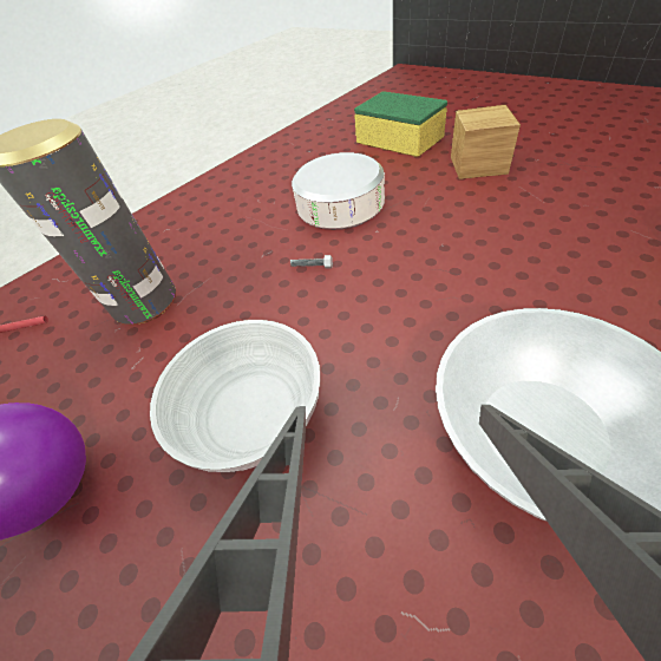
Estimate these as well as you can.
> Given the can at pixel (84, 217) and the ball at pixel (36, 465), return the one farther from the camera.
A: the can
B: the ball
A
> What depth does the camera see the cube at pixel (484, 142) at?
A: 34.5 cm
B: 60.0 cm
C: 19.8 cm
A
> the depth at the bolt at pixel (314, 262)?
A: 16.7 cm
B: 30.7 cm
B
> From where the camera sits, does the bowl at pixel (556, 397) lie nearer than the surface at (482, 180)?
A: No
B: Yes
B
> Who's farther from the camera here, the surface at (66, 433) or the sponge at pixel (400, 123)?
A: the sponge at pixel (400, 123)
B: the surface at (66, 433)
A
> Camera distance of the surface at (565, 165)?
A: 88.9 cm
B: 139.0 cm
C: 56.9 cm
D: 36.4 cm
D
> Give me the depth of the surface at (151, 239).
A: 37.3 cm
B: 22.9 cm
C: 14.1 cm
A
